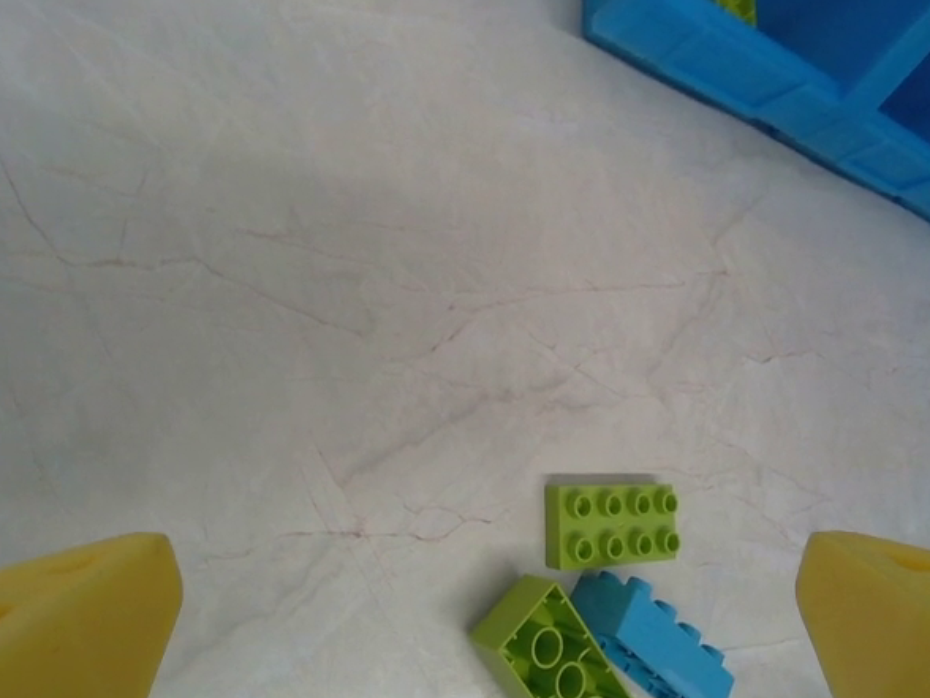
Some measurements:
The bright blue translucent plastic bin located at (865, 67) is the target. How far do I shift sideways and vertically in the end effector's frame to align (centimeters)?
The alignment correction needed for the bright blue translucent plastic bin located at (865, 67) in the gripper's own frame is 19.3 centimeters right and 5.6 centimeters up.
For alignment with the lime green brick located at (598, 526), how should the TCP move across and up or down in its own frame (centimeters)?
Aligning the claw with the lime green brick located at (598, 526) in gripper coordinates takes 4.5 centimeters right and 10.5 centimeters down.
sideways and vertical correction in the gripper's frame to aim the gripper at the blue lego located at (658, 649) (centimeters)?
The alignment correction needed for the blue lego located at (658, 649) in the tool frame is 6.3 centimeters right and 12.8 centimeters down.
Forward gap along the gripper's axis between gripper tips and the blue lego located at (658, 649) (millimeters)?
The blue lego located at (658, 649) is 81 millimeters ahead.
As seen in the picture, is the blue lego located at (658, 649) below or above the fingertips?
In the picture, the blue lego located at (658, 649) is below the fingertips.
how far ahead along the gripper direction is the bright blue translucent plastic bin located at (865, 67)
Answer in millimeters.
269 millimeters in the pointing direction.
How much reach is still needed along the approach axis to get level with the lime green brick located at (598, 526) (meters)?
The lime green brick located at (598, 526) is 0.119 meters ahead.
